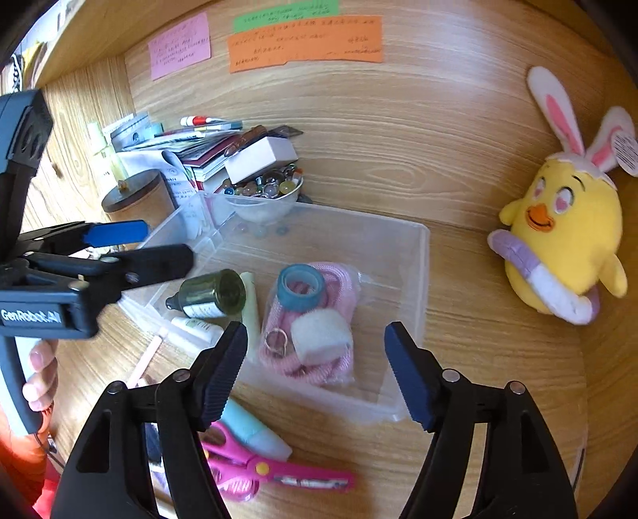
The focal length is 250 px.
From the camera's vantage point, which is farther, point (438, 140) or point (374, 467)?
point (438, 140)

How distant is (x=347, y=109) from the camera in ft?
0.85

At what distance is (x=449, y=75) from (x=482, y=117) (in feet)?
0.21

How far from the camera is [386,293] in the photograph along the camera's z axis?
0.24 meters

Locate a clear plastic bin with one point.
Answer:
[418,256]

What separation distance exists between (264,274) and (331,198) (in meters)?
0.16

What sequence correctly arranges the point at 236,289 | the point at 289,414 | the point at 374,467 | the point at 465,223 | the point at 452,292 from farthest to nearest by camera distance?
the point at 465,223, the point at 452,292, the point at 236,289, the point at 289,414, the point at 374,467

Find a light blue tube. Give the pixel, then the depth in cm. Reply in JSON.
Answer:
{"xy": [255, 434], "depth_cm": 14.3}

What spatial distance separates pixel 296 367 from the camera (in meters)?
0.17

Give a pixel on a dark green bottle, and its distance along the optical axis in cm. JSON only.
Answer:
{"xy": [211, 292], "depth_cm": 18.8}

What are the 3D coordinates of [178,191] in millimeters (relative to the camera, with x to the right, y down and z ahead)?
(-184, -100, 289)

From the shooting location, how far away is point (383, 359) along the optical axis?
7.57 inches

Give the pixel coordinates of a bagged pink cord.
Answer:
(308,373)

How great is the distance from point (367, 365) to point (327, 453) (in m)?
0.08

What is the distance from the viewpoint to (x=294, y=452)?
0.468 feet

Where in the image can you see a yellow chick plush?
(566, 230)

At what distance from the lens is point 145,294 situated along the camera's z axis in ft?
0.70

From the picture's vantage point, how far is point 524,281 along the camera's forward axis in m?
0.18

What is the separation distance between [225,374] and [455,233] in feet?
1.08

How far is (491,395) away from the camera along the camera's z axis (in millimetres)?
62

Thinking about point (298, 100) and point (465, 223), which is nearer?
point (298, 100)

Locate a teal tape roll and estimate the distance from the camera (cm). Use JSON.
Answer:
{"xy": [300, 284], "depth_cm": 20.7}

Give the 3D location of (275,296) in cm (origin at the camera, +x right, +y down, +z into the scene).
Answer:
(-3.3, 2.6, 21.0)
